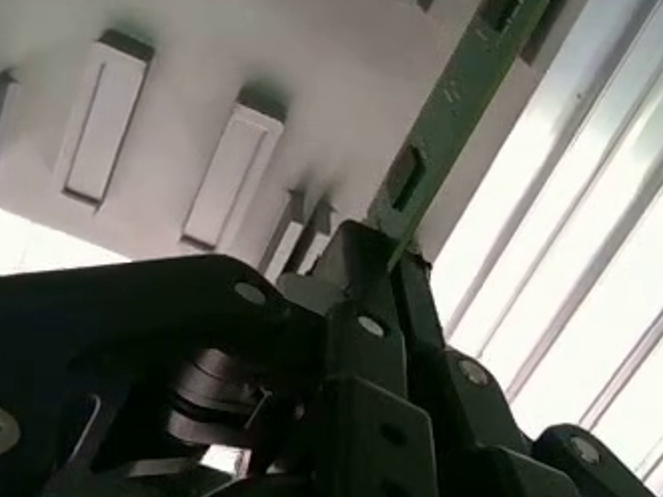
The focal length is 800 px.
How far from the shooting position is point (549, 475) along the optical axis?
0.10 m

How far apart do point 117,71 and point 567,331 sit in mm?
199

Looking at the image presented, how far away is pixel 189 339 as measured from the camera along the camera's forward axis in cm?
10.1

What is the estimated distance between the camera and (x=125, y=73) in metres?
0.26

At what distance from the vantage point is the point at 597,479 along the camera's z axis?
0.11 m

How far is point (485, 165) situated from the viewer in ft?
0.93

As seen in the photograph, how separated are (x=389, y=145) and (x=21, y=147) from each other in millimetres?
128

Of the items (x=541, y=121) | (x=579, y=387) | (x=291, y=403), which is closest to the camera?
(x=291, y=403)

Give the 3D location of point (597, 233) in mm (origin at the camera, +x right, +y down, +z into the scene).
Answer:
(101, -5, 304)

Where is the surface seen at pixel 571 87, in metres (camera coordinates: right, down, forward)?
(0.083, -0.055, 0.280)

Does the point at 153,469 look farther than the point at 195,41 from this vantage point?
No

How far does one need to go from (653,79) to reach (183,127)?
16.2cm

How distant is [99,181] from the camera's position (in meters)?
0.27

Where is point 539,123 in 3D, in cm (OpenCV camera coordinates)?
(7.3, -4.4, 28.6)

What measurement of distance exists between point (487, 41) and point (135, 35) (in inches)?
5.66

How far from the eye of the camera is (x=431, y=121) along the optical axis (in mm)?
165

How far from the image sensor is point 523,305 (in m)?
0.32

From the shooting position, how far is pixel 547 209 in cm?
30.0

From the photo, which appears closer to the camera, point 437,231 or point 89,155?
point 89,155

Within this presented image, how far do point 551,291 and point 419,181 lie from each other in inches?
6.71

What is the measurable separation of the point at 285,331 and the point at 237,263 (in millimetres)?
13

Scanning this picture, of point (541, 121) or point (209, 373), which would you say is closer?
point (209, 373)

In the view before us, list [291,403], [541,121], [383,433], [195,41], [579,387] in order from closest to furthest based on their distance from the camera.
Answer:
[383,433] → [291,403] → [195,41] → [541,121] → [579,387]
